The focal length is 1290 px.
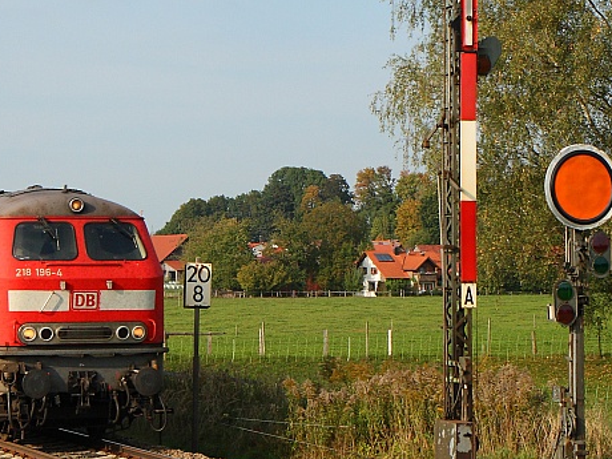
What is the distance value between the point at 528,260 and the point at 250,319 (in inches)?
1389

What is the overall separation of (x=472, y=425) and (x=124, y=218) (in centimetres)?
565

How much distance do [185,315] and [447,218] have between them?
57.1 meters

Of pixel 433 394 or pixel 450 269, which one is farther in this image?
pixel 433 394

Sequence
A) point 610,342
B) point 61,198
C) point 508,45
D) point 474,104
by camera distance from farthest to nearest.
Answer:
point 610,342, point 508,45, point 61,198, point 474,104

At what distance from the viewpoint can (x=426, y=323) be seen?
61676 millimetres

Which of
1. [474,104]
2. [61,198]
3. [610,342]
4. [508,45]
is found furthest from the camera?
[610,342]

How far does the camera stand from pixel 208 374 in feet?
71.3

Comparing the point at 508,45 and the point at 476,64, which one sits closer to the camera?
the point at 476,64

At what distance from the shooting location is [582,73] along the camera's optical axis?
29.8 meters

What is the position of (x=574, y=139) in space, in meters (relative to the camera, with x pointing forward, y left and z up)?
(30.77, -6.23, 2.13)

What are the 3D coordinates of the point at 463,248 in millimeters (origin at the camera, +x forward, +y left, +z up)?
(13870, -1656, -193)

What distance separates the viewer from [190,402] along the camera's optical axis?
20.9 m

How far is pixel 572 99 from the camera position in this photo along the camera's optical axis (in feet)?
100

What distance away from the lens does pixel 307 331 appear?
5558cm

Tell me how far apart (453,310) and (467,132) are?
1.91m

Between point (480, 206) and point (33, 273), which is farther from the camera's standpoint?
point (480, 206)

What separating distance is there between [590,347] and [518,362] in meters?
10.5

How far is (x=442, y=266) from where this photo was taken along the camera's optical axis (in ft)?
46.9

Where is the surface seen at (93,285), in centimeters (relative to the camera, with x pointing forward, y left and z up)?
(1632, 271, -72)

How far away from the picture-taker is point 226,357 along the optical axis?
115ft

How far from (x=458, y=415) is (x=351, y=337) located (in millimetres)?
37970

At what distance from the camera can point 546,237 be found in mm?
31508
